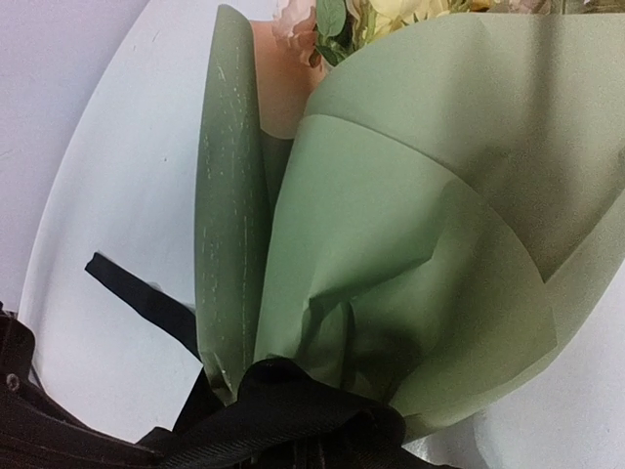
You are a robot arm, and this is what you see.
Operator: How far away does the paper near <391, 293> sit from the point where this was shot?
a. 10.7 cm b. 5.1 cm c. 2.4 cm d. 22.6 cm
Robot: a
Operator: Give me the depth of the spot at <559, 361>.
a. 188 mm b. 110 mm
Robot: b
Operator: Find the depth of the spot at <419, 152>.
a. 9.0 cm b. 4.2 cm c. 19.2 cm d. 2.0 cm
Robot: a
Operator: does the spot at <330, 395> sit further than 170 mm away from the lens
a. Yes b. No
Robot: b
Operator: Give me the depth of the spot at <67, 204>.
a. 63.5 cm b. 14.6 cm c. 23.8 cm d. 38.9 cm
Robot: d
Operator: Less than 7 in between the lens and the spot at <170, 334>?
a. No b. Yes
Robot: a
